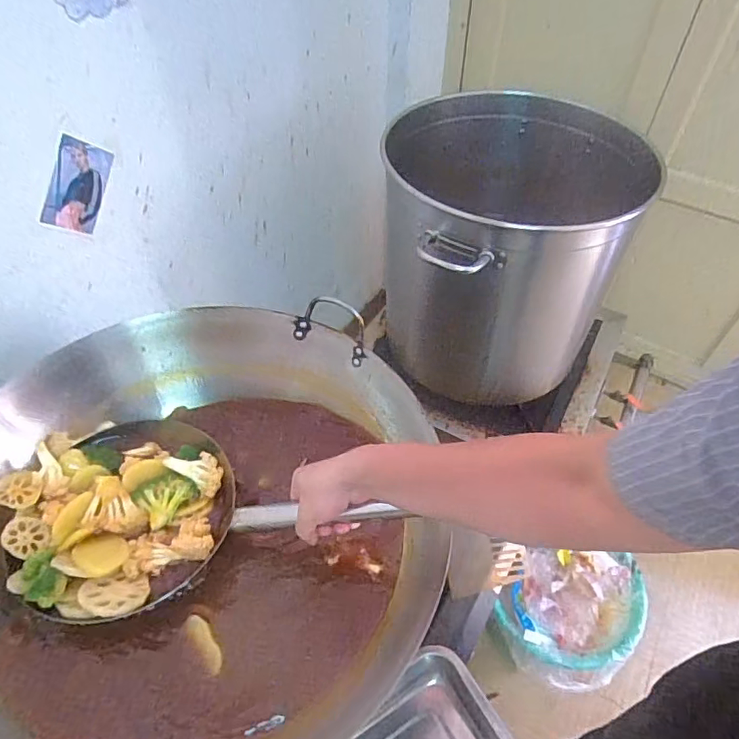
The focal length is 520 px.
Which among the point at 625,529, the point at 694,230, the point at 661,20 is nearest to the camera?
the point at 625,529

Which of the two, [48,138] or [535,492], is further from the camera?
[48,138]

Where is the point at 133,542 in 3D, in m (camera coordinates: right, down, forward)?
(-0.261, 0.192, 0.586)

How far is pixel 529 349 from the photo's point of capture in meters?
0.990

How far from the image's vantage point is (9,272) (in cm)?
70.2

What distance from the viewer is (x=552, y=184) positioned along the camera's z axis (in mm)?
1076

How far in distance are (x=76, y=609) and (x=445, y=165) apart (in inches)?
40.78

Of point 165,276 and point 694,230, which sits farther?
point 694,230

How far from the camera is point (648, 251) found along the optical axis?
4.718 feet

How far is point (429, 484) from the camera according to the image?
463 mm

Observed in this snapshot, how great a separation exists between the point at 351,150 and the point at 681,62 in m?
0.689

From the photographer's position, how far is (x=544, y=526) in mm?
406

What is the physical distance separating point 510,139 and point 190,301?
71.9 centimetres

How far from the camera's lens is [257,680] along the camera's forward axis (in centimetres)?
53.9

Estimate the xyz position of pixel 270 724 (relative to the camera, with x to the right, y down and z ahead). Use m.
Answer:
(-0.096, 0.348, 0.507)

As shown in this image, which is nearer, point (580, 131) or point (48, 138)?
point (48, 138)

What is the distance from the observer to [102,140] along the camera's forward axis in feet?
2.446

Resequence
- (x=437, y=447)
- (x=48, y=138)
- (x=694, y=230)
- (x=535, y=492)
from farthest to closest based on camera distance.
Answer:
(x=694, y=230), (x=48, y=138), (x=437, y=447), (x=535, y=492)

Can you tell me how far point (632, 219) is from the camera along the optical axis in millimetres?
748

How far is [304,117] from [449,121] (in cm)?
31.9

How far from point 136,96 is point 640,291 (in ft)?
4.517

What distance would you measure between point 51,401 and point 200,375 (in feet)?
0.603

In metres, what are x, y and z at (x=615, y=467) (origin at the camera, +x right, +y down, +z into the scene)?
(0.160, 0.063, 0.328)
